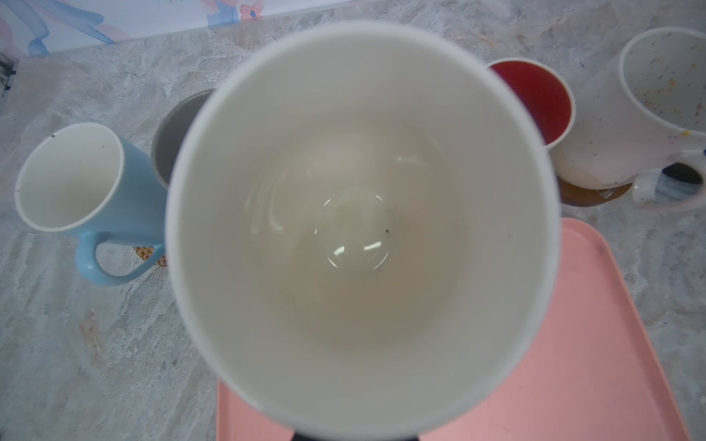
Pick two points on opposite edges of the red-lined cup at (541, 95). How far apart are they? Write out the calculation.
Real span ≈ 7.5 cm
Edges: (514, 57), (568, 132)
Span in pixels = √((568 − 514)² + (132 − 57)²) = 92 px
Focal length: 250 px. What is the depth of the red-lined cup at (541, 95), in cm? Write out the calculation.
Depth = focal length × real span ÷ span in pixels = 250 × 7.5 ÷ 92 = 20.4 cm
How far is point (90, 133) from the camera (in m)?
0.20
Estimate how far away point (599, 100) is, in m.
0.20
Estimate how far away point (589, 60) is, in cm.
31.1
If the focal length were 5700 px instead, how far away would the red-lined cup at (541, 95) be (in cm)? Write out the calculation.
Depth = focal length × real span ÷ span in pixels = 5700 × 7.5 ÷ 92 = 464.7 cm
